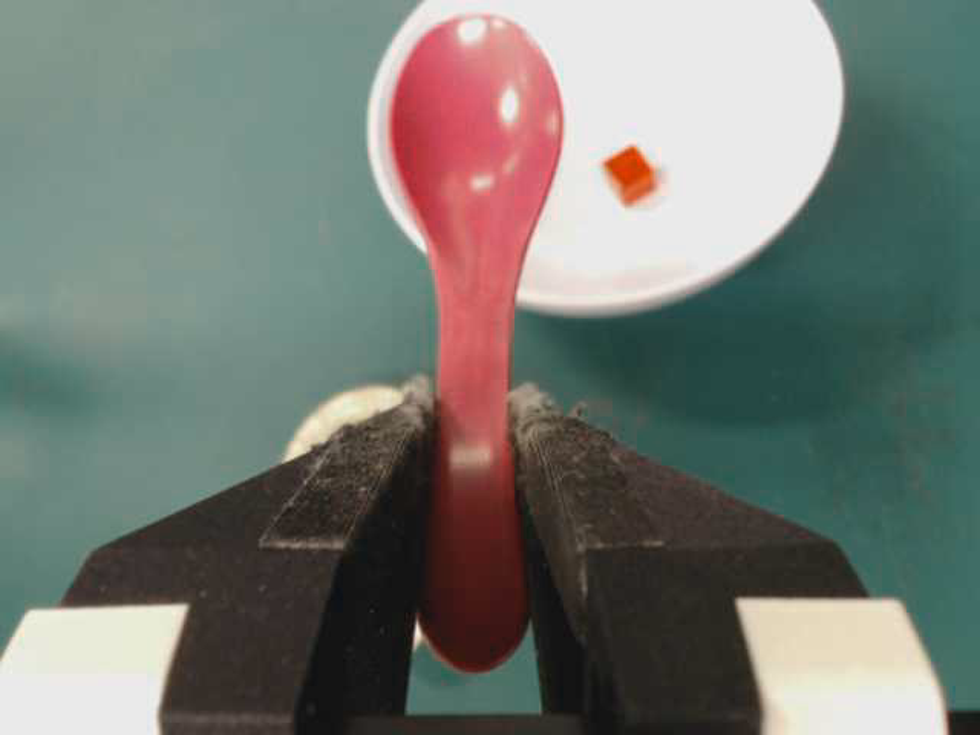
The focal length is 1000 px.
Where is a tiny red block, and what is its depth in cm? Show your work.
Pixel: (628, 172)
Edges: (618, 152), (646, 198)
Span in the image = sqrt((646 - 618)^2 + (198 - 152)^2) = 54 px
Real span: about 2.0 cm
Depth = focal length * real span / span in the image = 1000 * 2.0 / 54 = 37.0 cm
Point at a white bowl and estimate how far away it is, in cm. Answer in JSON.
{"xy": [735, 201], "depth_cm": 35.8}
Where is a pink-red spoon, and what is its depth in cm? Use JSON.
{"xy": [472, 184], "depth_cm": 17.0}
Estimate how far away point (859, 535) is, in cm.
33.2
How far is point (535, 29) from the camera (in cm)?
38.8
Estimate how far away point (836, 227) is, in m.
0.37
